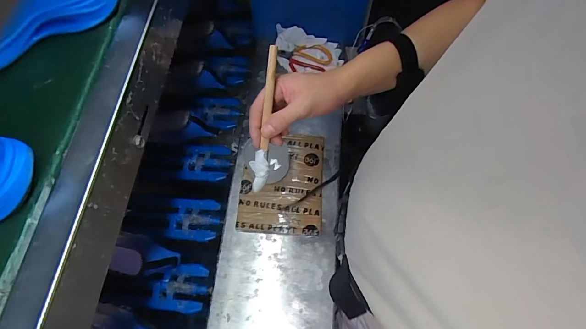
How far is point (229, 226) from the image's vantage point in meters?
0.706

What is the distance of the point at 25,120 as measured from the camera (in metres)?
0.382

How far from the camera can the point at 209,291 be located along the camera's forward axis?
69.1 cm

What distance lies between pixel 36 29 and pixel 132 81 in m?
0.135

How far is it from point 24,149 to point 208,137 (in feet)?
1.764

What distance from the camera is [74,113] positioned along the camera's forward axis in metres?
0.370

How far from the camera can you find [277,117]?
1.306 feet

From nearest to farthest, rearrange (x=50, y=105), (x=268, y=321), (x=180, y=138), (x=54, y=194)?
(x=54, y=194), (x=50, y=105), (x=268, y=321), (x=180, y=138)

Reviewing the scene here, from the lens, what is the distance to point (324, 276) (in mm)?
665

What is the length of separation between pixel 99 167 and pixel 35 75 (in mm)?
158

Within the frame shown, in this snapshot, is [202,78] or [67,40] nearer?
[67,40]

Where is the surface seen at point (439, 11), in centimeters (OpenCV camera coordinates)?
(18.8, -19.7, 42.9)

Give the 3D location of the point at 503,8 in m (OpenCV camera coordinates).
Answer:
(0.163, -0.122, 0.259)

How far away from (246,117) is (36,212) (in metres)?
0.579

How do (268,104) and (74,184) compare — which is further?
(268,104)

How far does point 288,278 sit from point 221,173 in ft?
0.987

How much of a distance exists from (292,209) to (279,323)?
22.1 centimetres

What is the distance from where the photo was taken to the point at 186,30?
913 millimetres

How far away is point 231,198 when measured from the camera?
738 millimetres

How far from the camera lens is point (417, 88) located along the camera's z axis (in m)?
0.343

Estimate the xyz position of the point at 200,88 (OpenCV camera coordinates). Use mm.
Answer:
(-242, -199, 873)

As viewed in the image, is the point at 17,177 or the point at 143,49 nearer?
the point at 17,177

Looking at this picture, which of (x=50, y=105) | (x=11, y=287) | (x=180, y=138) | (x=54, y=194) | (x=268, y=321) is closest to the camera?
(x=11, y=287)
